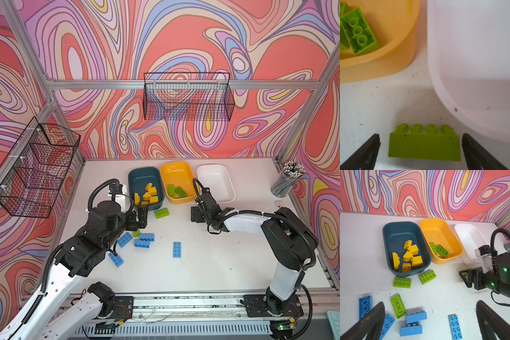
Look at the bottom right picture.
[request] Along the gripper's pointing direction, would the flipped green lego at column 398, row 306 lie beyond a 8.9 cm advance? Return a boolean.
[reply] true
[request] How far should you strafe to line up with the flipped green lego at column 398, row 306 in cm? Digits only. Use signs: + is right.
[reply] -10
